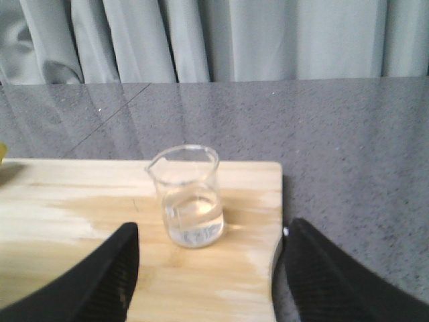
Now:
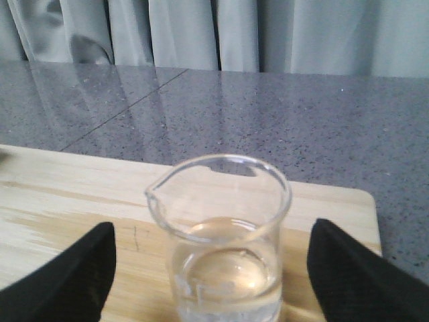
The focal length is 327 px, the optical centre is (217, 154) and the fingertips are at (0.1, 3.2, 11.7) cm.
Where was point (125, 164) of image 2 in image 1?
[117, 162]
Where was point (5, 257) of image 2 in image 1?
[52, 226]
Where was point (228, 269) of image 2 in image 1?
[194, 207]
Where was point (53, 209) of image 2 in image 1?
[74, 196]
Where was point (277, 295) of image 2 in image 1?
[221, 218]
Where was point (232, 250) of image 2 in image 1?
[195, 199]
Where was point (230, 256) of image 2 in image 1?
[194, 202]
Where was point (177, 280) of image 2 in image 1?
[166, 210]
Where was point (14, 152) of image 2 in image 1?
[27, 163]
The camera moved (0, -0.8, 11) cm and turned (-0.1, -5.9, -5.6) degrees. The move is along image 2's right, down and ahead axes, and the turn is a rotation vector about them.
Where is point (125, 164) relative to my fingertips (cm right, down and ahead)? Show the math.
Same point in image 1: (117, 162)
Lens distortion: small
Without the rotation = (117, 162) rotated by (0.1, 5.9, 5.6) degrees = (153, 153)
Disparity in x = 153 - 125 = 28 px
Pixels from centre = 153 - 217 = -64 px
Depth = (focal length · move right - pixels from centre · move ahead) / disparity = (327 · 0 - (-64) · 11) / 28 = (0 - (-704)) / 28 = 704 / 28 = 25.1 cm
Right of the camera = (x - centre x) · depth / focal length = (125 - 217) · 25.1 / 327 = -7.1 cm
Down from the camera = (y - centre y) · depth / focal length = (164 - 154) · 25.1 / 327 = 0.8 cm
Offset = (right, down, depth) - fingertips = (-7.1, 0.8, 25.1) - (0.1, 3.2, 11.7) = (-7.2, -2.4, 13.4) cm
Is that point where the fingertips would close? no
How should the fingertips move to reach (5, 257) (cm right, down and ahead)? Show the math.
Same point in image 1: (52, 226)
Lens distortion: small
Without the rotation = (52, 226) rotated by (0.1, 5.9, 5.6) degrees = (86, 208)
Disparity in x = 86 - 5 = 81 px
Pixels from centre = 86 - 217 = -131 px
Depth = (focal length · move right - pixels from centre · move ahead) / disparity = (327 · 0 - (-131) · 11) / 81 = (0 - (-1441)) / 81 = 1441 / 81 = 17.8 cm
Right of the camera = (x - centre x) · depth / focal length = (5 - 217) · 17.8 / 327 = -11.5 cm
Down from the camera = (y - centre y) · depth / focal length = (257 - 154) · 17.8 / 327 = 5.6 cm
Offset = (right, down, depth) - fingertips = (-11.5, 5.6, 17.8) - (0.1, 3.2, 11.7) = (-11.6, 2.4, 6.1) cm
Is that point where the fingertips would close? no
